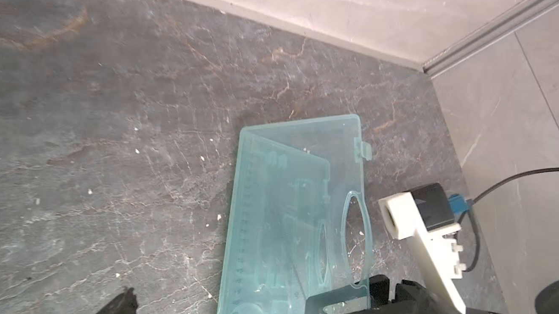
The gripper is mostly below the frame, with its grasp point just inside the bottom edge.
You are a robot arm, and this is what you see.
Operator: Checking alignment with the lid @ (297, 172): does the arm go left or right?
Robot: Right.
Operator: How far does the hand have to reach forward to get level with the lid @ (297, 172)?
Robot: 29.1 centimeters.
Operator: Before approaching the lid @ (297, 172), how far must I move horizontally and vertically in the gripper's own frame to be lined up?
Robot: 3.2 centimeters to the right and 12.4 centimeters down.
